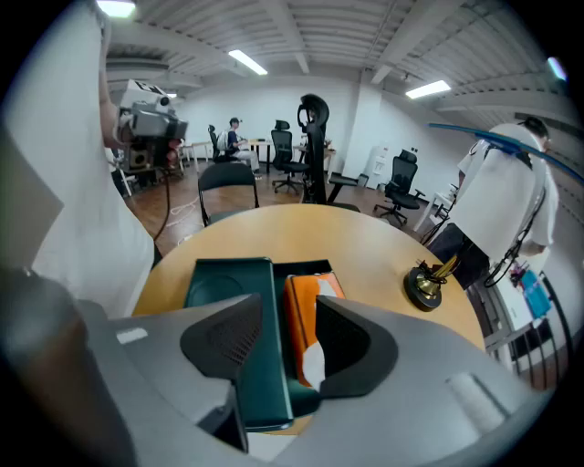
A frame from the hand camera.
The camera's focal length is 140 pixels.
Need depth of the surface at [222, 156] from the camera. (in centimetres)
About 283.2 cm from the camera.
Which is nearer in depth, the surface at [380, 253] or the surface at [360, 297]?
The surface at [360, 297] is closest.
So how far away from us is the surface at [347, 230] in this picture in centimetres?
It's 47.3 cm away.
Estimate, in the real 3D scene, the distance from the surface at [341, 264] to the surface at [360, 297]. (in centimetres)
Roughly 10.1 cm in a straight line.
